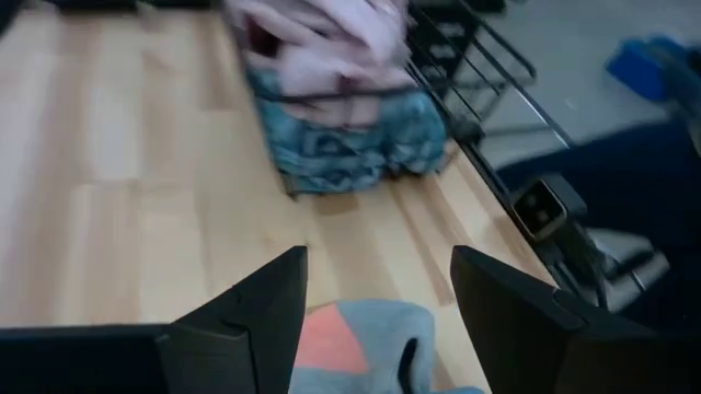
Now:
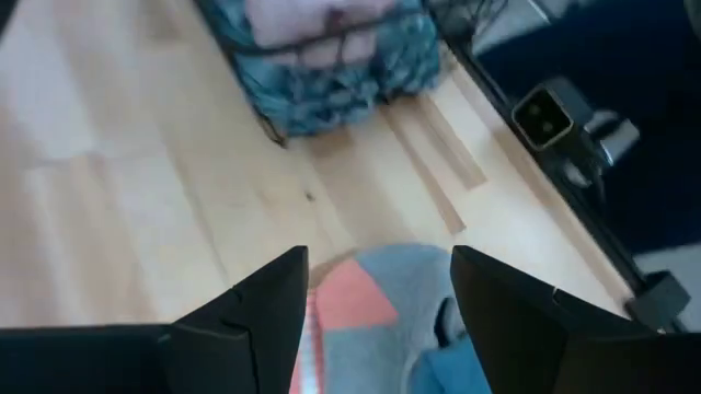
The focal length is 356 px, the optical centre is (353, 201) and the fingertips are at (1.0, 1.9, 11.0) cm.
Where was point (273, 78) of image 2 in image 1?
[291, 133]
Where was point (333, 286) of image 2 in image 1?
[311, 328]
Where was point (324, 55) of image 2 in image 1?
[331, 112]
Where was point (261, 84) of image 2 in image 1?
[280, 137]
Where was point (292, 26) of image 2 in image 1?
[309, 84]
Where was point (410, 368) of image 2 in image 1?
out of view
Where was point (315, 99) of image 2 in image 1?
[323, 157]
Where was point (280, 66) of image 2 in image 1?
[298, 123]
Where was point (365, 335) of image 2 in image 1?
[332, 381]
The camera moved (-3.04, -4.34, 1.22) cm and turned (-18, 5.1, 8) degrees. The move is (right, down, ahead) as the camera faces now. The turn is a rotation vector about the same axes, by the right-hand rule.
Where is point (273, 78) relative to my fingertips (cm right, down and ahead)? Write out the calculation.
Same point in image 1: (291, 133)
Lens distortion: small
Without the rotation = (291, 133) rotated by (18, -5.1, -8) degrees = (229, 16)
Disparity in y = 16 - 78 = -62 px
Pixels from centre = 16 - 201 = -185 px
Depth = (focal length * move down - pixels from centre * move ahead) / disparity = (356 * (-4.34) - (-185) * 1.22) / (-62) = (-1545.04 - (-225.7)) / (-62) = -1319.34 / (-62) = 21.3 cm
Right of the camera = (x - centre x) * depth / focal length = (273 - 353) * 21.3 / 356 = -4.8 cm
Down from the camera = (y - centre y) * depth / focal length = (78 - 201) * 21.3 / 356 = -7.4 cm
Offset = (right, down, depth) - fingertips = (-4.8, -7.4, 21.3) - (1.0, 1.9, 11.0) = (-5.8, -9.3, 10.3) cm
Between the fingers? no
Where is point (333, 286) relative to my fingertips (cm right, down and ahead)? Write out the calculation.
Same point in image 1: (311, 328)
Lens distortion: small
Without the rotation = (311, 328) rotated by (18, -5.1, -8) degrees = (292, 219)
Disparity in y = 219 - 286 = -67 px
Pixels from centre = 219 - 201 = 18 px
Depth = (focal length * move down - pixels from centre * move ahead) / disparity = (356 * (-4.34) - 18 * 1.22) / (-67) = (-1545.04 - 21.96) / (-67) = -1567 / (-67) = 23.4 cm
Right of the camera = (x - centre x) * depth / focal length = (333 - 353) * 23.4 / 356 = -1.3 cm
Down from the camera = (y - centre y) * depth / focal length = (286 - 201) * 23.4 / 356 = 5.6 cm
Offset = (right, down, depth) - fingertips = (-1.3, 5.6, 23.4) - (1.0, 1.9, 11.0) = (-2.3, 3.7, 12.4) cm
Between the fingers? no
